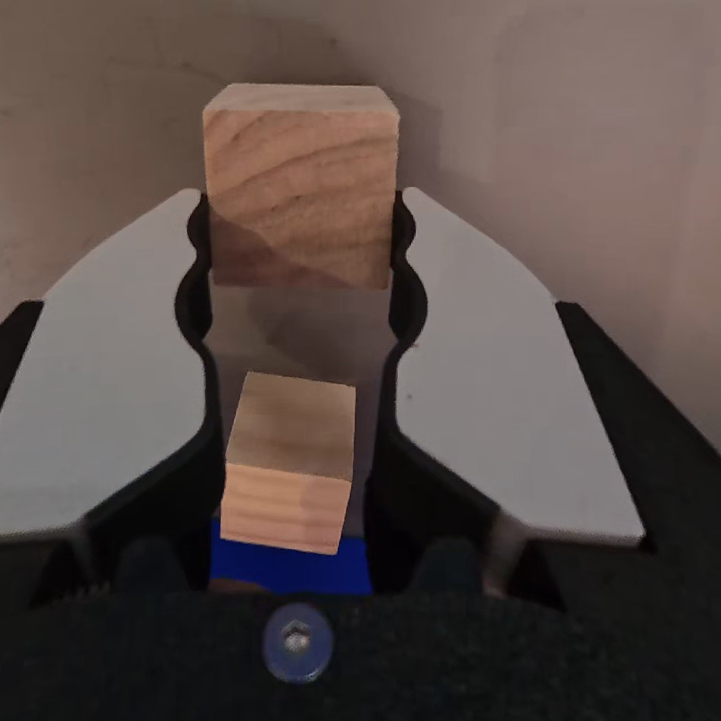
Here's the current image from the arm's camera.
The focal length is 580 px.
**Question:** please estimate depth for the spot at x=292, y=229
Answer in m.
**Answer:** Around 0.118 m

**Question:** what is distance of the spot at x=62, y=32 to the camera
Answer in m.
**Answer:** Around 0.128 m

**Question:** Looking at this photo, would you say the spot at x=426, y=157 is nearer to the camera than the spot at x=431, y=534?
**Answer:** No

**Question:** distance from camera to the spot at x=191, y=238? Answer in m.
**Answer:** Around 0.103 m

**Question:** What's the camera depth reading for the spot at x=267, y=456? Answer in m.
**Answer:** Around 0.182 m

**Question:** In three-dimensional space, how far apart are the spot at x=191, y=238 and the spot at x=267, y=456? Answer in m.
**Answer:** Around 0.093 m

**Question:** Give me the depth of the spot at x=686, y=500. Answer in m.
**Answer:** Around 0.072 m

